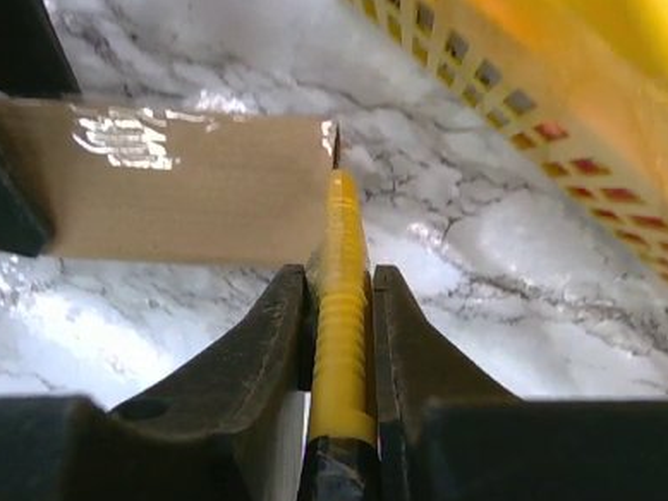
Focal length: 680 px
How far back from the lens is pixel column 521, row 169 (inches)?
Roughly 13 inches.
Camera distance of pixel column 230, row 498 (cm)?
The camera is 6 centimetres from pixel column 230, row 498.
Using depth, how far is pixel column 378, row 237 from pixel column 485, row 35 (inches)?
About 6 inches, straight-line.
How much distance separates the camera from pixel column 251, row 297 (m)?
The camera is 0.32 metres from pixel column 251, row 297.
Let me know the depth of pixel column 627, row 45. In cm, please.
9 centimetres from the camera.
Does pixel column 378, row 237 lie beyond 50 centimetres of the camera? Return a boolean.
false
